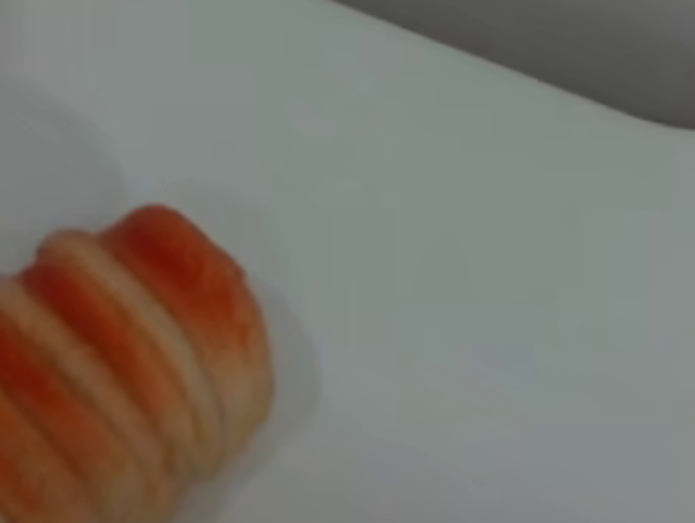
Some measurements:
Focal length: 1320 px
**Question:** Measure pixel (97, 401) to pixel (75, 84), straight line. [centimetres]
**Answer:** Around 11.8 cm.

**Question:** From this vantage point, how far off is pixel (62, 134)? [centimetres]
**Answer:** Around 31.9 cm.

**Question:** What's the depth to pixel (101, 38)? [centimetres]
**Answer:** Around 34.0 cm.

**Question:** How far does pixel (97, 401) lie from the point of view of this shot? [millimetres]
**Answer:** Around 236 mm.

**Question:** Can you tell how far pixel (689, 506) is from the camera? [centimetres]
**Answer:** Around 25.8 cm.

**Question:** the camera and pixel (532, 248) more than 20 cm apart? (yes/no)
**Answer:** Yes.

